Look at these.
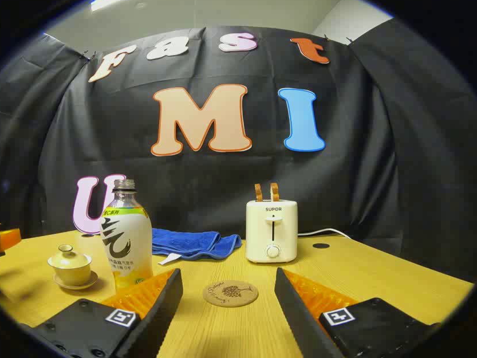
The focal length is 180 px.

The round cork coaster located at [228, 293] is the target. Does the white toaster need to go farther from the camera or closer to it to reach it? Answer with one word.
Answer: Closer.
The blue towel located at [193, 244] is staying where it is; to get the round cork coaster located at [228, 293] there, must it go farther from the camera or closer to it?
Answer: Farther.
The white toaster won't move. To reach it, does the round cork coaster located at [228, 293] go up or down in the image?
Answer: Up.
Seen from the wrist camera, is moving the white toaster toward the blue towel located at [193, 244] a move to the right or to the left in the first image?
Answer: Left.
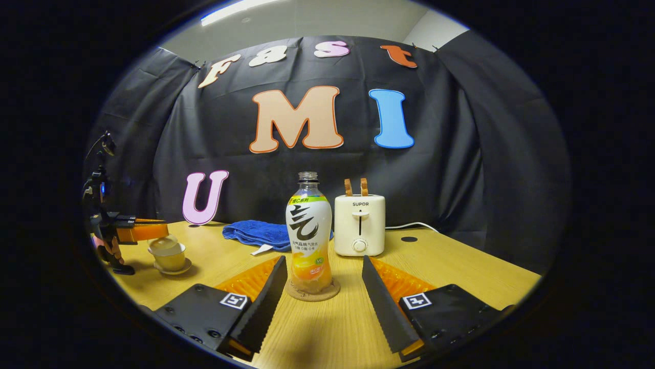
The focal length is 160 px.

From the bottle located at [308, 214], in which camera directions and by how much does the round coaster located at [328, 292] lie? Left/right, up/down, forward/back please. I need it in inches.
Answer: Right 1.0 inches, down 6.1 inches, forward 0.8 inches.
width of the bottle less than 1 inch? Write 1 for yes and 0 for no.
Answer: 0
